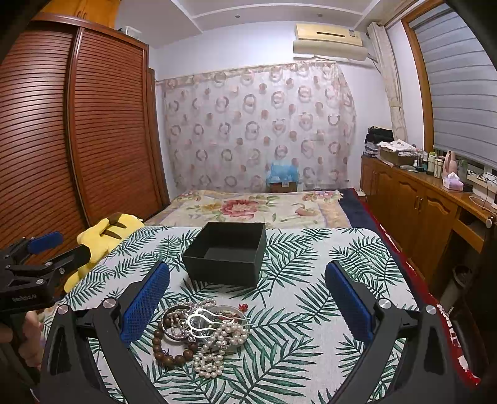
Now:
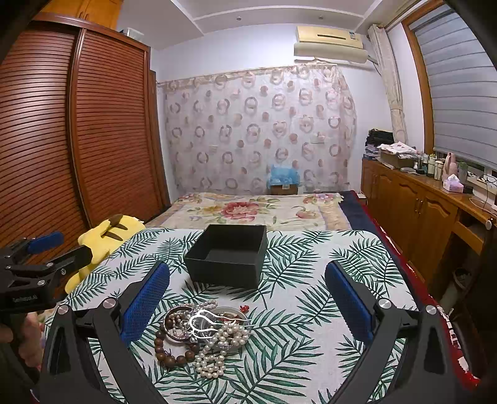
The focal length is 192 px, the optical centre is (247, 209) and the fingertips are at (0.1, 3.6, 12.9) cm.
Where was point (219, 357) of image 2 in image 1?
[218, 357]
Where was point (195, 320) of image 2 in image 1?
[193, 319]
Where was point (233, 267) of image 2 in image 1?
[232, 265]
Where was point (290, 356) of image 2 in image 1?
[289, 356]
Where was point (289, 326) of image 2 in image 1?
[289, 325]
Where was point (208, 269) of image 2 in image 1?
[207, 268]
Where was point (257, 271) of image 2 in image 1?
[256, 269]
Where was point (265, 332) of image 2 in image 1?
[263, 331]
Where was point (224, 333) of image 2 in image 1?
[222, 332]
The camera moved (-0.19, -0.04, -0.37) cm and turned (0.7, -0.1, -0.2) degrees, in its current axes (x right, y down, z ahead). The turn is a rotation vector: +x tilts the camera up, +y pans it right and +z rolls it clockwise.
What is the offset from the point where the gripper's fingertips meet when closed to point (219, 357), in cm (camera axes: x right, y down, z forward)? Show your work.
Same point in image 1: (218, 357)
Lens distortion: too large to triangulate
Depth by eye: about 18.2 cm
Right of the camera: about -3.4 cm
Down from the camera: about 18.2 cm
From the fingertips = (right, down, depth) - fingertips = (-3.4, 18.2, 18.2) - (0.1, 3.6, 12.9) = (-3.5, 14.6, 5.3) cm
If I closed now, would that point be between the fingertips? no
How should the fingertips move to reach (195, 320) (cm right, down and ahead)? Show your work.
Same point in image 1: (193, 319)
Lens distortion: too large to triangulate
Depth by eye: about 22.6 cm
Right of the camera: about -7.2 cm
Down from the camera: about 15.4 cm
From the fingertips = (right, down, depth) - fingertips = (-7.2, 15.4, 22.6) - (0.1, 3.6, 12.9) = (-7.3, 11.8, 9.7) cm
If I closed now, would that point be between the fingertips? no
